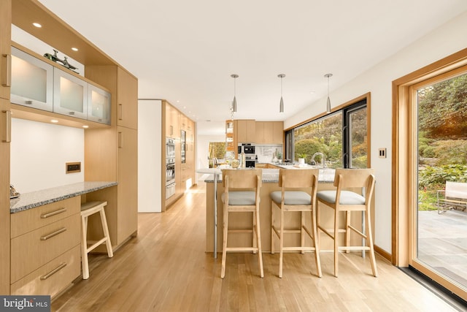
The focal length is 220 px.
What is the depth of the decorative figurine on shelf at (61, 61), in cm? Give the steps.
Endpoints: (43, 54), (79, 72)
Actual span: about 39.4 cm
Span in pixels = sqrt((79 - 43)^2 + (72 - 54)^2) = 40 px
Depth = focal length * actual span / span in pixels = 220 * 39.4 / 40 = 216.7 cm
